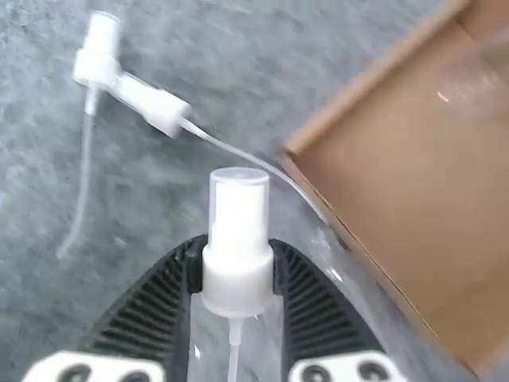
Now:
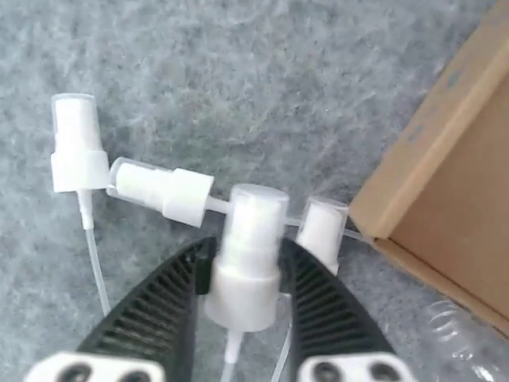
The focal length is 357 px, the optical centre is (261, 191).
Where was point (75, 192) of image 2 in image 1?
[86, 87]
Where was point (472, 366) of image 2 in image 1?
hidden
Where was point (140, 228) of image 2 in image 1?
[127, 127]
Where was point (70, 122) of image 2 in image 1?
[101, 33]
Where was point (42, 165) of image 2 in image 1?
[64, 61]
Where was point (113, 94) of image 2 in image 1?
[136, 28]
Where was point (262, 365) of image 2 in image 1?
hidden
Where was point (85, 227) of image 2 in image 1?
[87, 112]
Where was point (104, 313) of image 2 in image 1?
[79, 183]
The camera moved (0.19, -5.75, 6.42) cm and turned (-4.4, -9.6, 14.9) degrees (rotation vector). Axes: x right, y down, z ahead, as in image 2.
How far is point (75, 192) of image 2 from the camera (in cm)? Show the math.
Match in image 1: (86, 87)
Lens distortion: small
With the camera's turn undone = (86, 87) rotated by (4.4, 9.6, -14.9) degrees = (129, 104)
Disparity in y = 104 - 192 = -88 px
Pixels from centre = 104 - 191 = -87 px
Depth = (focal length * move down - pixels from centre * move ahead) / disparity = (357 * (-5.75) - (-87) * 6.42) / (-88) = (-2052.75 - (-558.54)) / (-88) = -1494.21 / (-88) = 17.0 cm
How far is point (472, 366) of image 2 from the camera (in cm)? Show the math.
Match in image 1: hidden, so can't triangulate
Depth ≈ 16.4 cm
